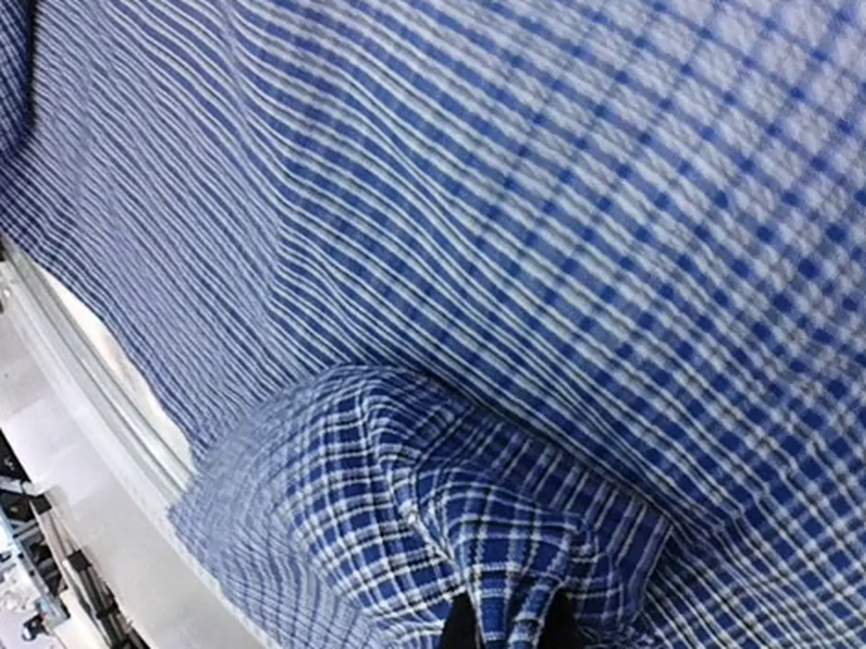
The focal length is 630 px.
At which pixel can you see a checked cloth, and how far away, in inches?

(x=644, y=138), 4.2 inches

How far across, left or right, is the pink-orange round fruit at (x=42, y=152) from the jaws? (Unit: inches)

This photo doesn't show any pink-orange round fruit.

